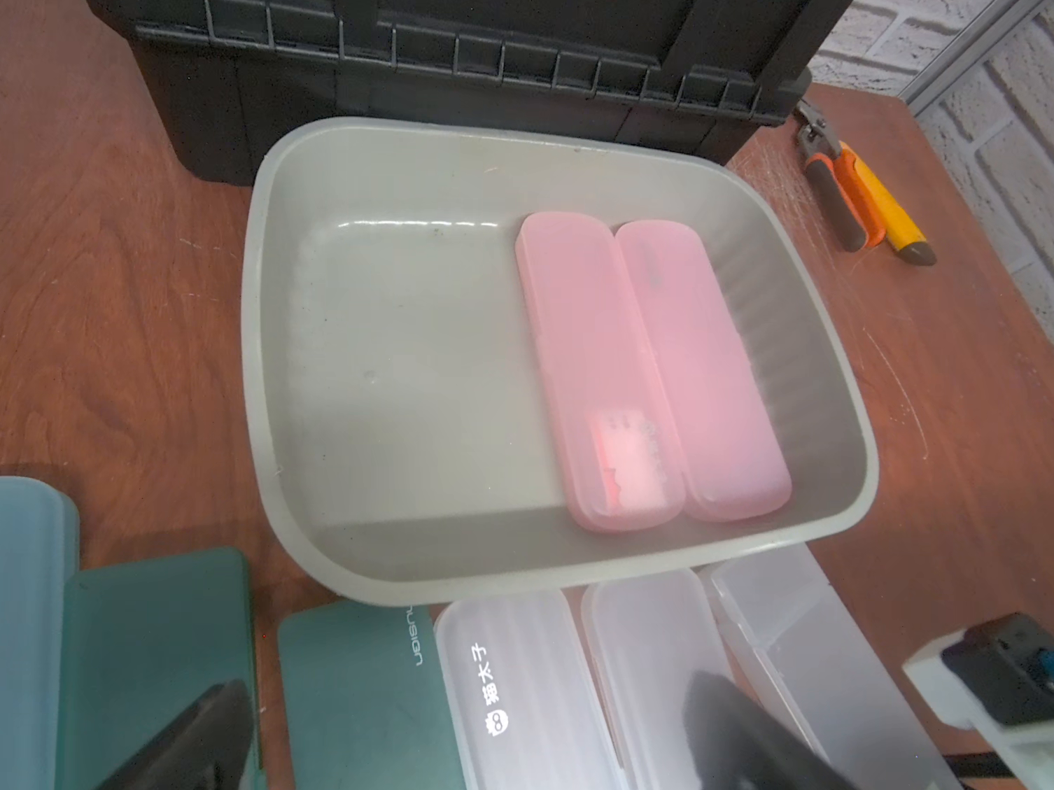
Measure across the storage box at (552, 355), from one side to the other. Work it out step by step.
Actual span ~ 25.8 cm
Edge pixels: (527, 135), (578, 584)
Span in the image = sqrt((578 - 527)**2 + (584 - 135)**2) = 452 px
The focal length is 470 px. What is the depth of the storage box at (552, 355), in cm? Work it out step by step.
Depth = focal length * actual span / span in the image = 470 * 25.8 / 452 = 26.8 cm
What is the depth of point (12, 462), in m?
0.229
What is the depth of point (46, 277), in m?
0.264
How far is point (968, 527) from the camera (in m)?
0.363
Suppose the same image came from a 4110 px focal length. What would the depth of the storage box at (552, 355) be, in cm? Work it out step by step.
Depth = focal length * actual span / span in the image = 4110 * 25.8 / 452 = 234.6 cm
